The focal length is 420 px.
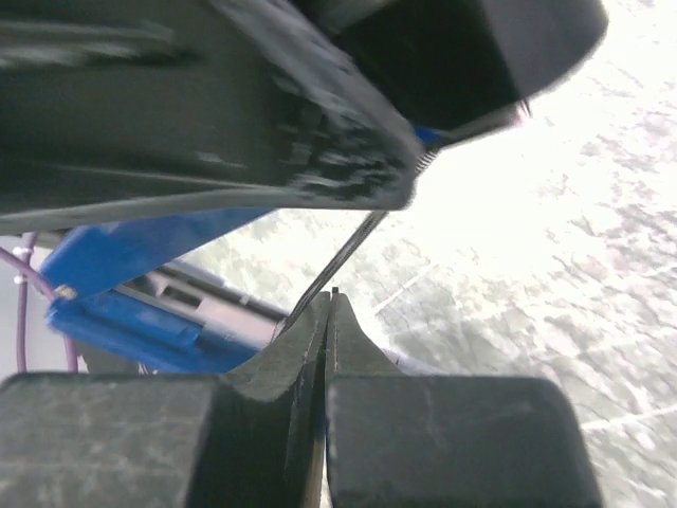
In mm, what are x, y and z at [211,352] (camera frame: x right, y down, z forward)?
(-47, 35, 144)

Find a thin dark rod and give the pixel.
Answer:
(348, 250)

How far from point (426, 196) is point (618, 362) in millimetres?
157

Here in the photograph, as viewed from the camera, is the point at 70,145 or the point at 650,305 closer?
the point at 70,145

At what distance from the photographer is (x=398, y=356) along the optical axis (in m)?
0.283

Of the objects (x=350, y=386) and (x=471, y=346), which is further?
(x=471, y=346)

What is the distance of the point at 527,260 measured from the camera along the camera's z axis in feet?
0.876

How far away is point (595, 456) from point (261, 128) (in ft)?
0.879

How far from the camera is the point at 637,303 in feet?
0.790

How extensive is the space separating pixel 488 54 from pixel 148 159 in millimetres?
49

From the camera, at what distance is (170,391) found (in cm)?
3.3

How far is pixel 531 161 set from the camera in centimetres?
27.9

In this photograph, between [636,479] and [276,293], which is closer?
[636,479]

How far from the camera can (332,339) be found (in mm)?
99

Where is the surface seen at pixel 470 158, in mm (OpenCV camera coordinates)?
(88, -67, 295)

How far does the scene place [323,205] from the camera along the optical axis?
0.065 m

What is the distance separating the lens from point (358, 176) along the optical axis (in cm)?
6.1

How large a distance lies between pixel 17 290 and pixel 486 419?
53.8cm
